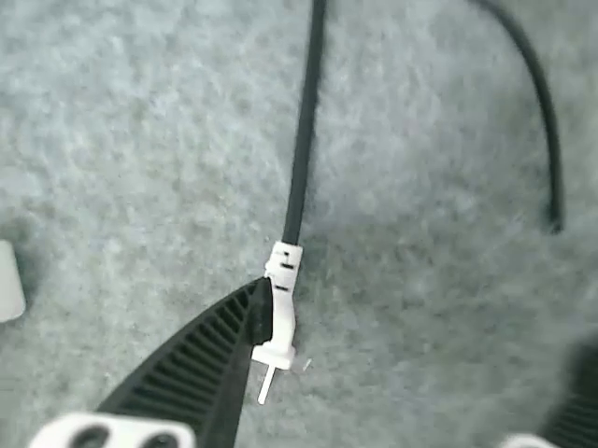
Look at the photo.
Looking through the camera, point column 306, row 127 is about 5.8 inches away.
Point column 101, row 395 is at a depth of 6.1 inches.
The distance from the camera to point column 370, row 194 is 5.7 inches.
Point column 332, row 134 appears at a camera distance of 5.8 inches.
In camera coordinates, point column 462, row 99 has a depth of 5.6 inches.
